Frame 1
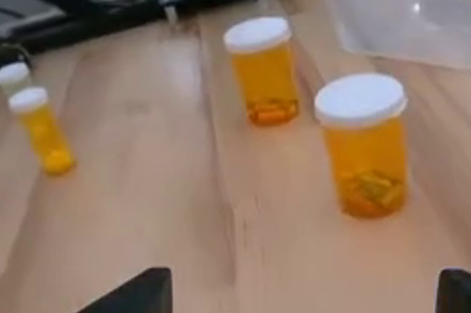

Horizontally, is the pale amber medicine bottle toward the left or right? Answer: Right
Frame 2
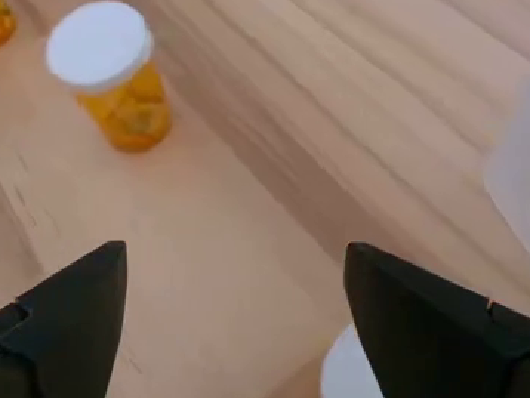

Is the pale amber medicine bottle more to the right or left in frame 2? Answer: Left
